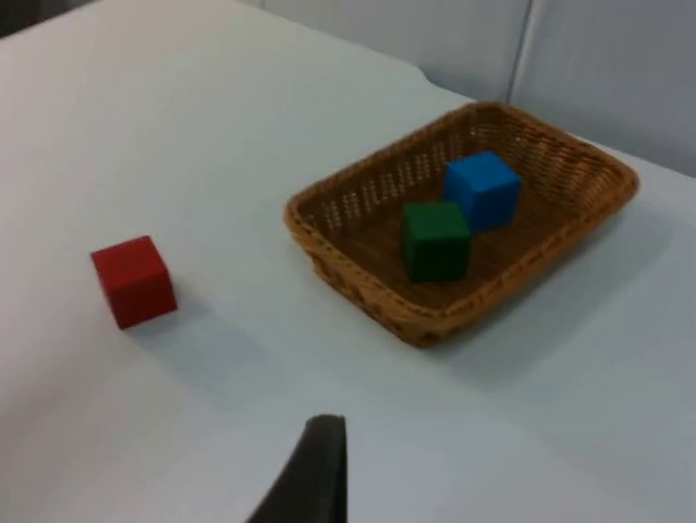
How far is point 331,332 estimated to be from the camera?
55.1cm

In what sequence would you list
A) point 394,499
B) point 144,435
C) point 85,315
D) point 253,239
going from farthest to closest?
point 253,239
point 85,315
point 144,435
point 394,499

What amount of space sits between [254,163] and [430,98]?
249 millimetres

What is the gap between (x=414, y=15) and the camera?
0.851 metres

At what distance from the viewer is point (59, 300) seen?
57.1 cm

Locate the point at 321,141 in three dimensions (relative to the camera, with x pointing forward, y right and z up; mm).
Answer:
(758, -30, 137)

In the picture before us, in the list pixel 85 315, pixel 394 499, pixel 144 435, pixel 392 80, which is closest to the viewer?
pixel 394 499

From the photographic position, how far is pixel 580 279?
23.77 inches

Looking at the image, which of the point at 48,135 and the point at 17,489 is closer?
the point at 17,489

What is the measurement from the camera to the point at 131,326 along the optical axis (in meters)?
0.551

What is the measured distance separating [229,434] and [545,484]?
0.225 m

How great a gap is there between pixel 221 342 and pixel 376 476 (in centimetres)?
17.1

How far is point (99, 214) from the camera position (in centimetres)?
65.6

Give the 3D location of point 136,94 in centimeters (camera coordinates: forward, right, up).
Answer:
(82.1, -25.7, 20.4)

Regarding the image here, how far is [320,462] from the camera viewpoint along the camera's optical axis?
9.4cm

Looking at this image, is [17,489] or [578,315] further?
[578,315]

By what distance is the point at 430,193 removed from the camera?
0.672 meters

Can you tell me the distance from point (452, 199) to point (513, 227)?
65 mm

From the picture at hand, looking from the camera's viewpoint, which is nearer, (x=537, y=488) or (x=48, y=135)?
(x=537, y=488)

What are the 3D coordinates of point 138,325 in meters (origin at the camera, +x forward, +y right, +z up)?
(0.553, -0.174, -0.053)

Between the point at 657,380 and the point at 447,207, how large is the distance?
0.217m

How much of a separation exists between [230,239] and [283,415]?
0.207m

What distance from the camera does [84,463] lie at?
461mm
